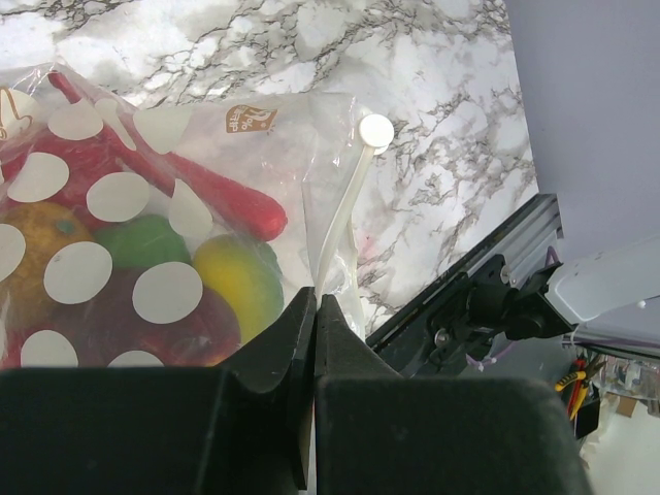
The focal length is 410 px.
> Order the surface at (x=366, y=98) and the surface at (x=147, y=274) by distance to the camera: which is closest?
the surface at (x=147, y=274)
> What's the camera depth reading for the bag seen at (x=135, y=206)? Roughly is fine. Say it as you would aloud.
twenty-one centimetres
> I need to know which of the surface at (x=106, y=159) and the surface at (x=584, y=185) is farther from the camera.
the surface at (x=584, y=185)
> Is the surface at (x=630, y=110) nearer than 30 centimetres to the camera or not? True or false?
false
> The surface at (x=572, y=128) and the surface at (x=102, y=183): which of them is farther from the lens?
the surface at (x=572, y=128)
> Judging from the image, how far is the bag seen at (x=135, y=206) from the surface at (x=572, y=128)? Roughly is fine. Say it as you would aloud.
seventy centimetres
